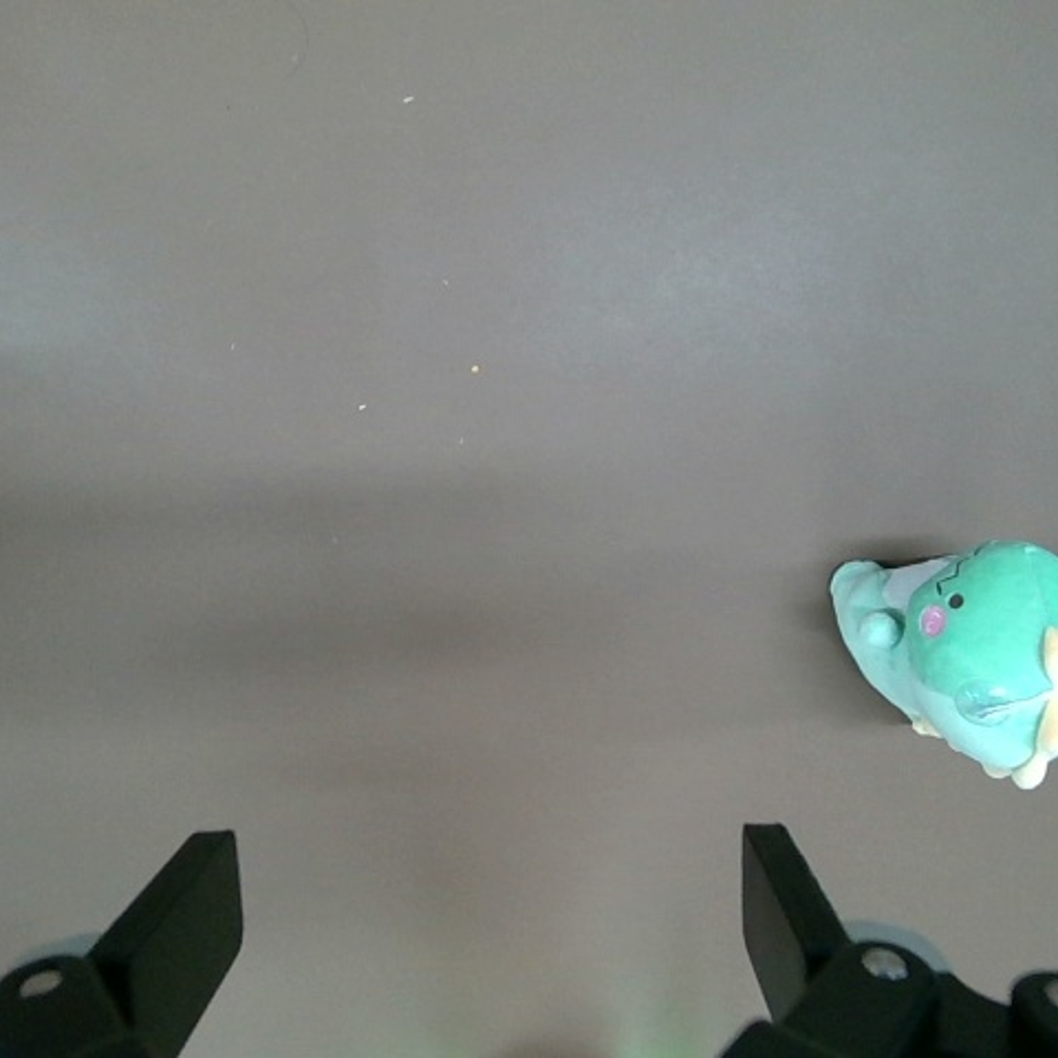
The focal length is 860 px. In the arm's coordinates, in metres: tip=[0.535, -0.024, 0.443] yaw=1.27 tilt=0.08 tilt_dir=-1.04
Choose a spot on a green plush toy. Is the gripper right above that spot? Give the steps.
Green plush toy: pixel (984, 657)
Going straight down, the gripper lands at: (560, 507)
Gap right in the picture ~ 0.222 m
Gap up in the picture ~ -0.056 m
Picture right, in the arm's axes = (cos(yaw), sin(yaw)) = (cos(1.27), sin(1.27)) = (0.296, 0.955)
Picture up, in the arm's axes = (-sin(yaw), cos(yaw)) = (-0.955, 0.296)
Move = gap right * picture right + gap up * picture up = 0.222 * (0.296, 0.955) + (-0.056) * (-0.955, 0.296) = (0.119, 0.195) m
New position = tip + move = (0.535, -0.024) + (0.119, 0.195) = (0.654, 0.171) m
Length of the move = sqrt(0.119**2 + 0.195**2) = 0.228 m
Lined up (within 0.02 m)? 0.228 >= 0.02, so no
